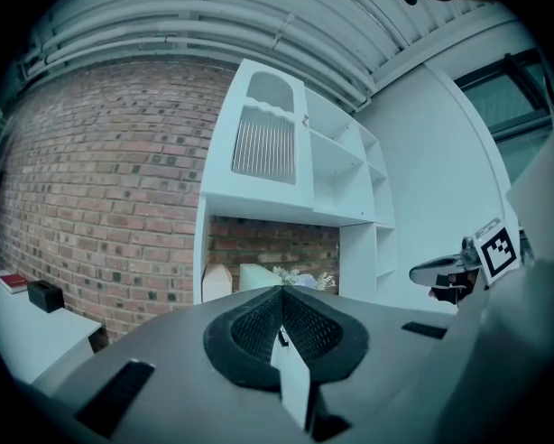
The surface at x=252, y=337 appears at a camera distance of 7.0 centimeters.
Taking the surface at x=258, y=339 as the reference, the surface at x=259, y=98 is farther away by 28.6 centimeters.
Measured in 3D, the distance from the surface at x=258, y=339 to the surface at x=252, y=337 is 0.9 centimeters.
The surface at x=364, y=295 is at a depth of 56.6 centimeters.
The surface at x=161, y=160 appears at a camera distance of 47.7 centimeters.
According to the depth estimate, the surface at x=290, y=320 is 9.5 centimeters from the camera.
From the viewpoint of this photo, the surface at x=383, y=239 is 72.8 centimeters away.
